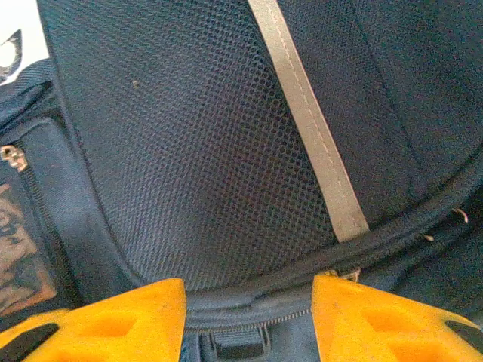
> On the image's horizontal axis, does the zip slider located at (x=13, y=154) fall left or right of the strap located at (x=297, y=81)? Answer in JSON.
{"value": "left"}
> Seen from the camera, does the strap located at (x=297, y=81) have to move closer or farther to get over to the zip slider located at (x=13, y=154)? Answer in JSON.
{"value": "farther"}
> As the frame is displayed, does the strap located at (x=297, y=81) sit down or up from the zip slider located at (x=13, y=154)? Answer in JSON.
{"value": "up"}
